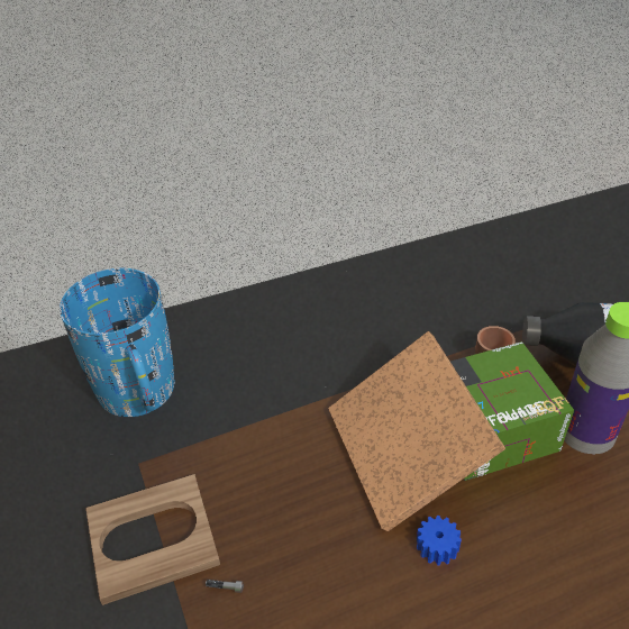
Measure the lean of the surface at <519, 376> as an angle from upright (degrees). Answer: 90 degrees
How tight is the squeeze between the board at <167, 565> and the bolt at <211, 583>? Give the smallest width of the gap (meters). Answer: 0.011 metres
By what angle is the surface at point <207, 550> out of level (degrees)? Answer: 0 degrees
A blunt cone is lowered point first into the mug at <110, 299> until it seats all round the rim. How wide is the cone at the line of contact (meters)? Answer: 0.088 metres
